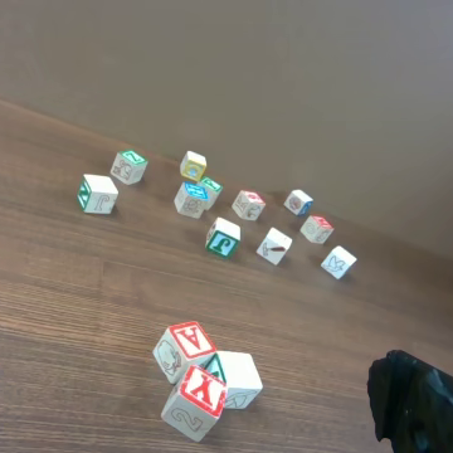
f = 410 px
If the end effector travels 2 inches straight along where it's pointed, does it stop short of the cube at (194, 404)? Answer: Yep
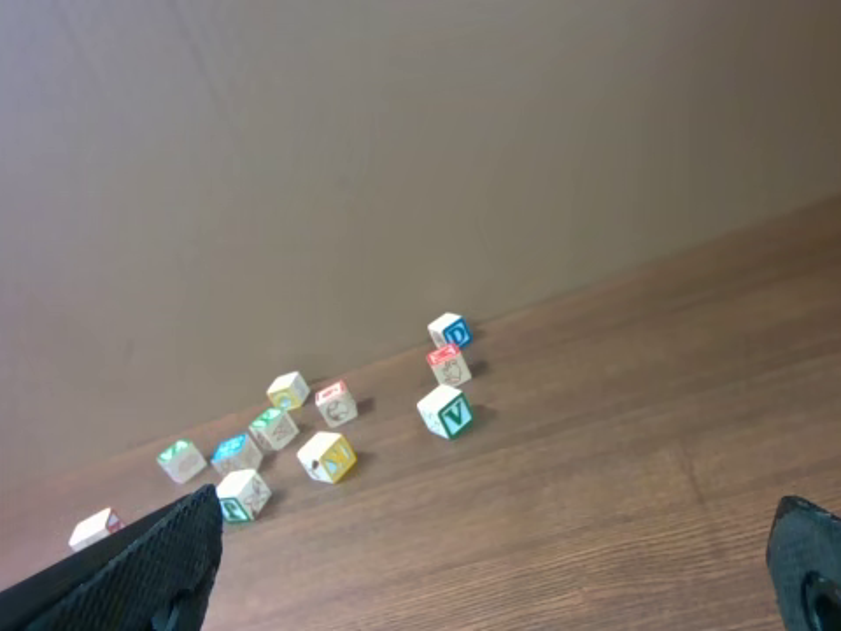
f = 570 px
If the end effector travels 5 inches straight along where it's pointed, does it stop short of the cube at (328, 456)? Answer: Yep
